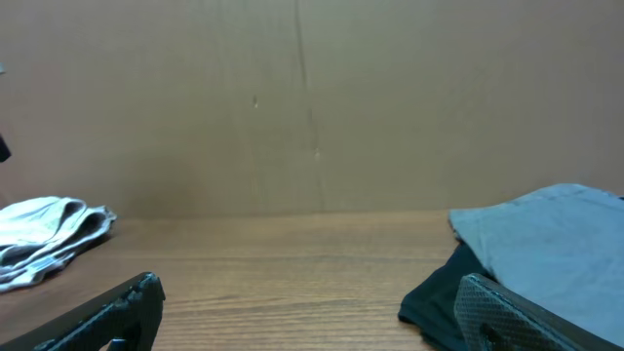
the grey garment located at <544, 239> depth (meters) = 0.41
the grey garment located at <544, 239> sideways correction (meters) = 0.31 right
